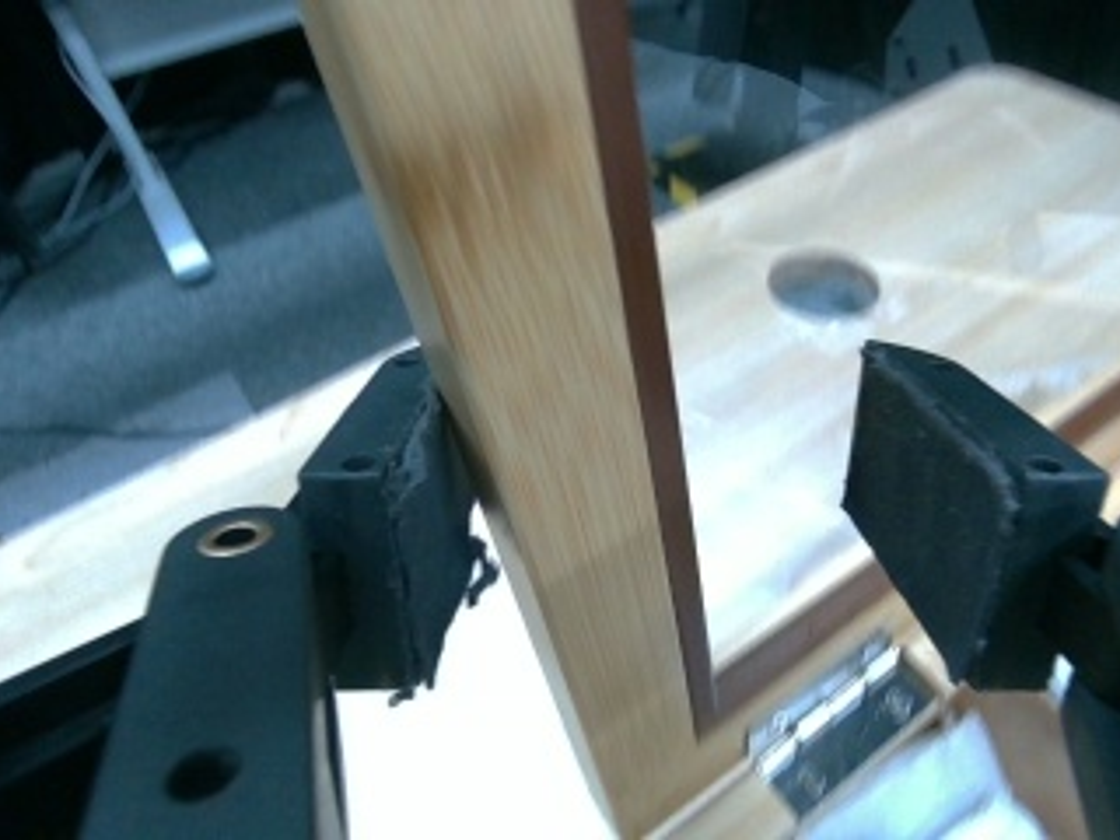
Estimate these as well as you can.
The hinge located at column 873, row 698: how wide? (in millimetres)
roughly 16 millimetres
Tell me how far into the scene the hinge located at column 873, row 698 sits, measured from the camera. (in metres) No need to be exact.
The camera is 0.15 metres from the hinge located at column 873, row 698.
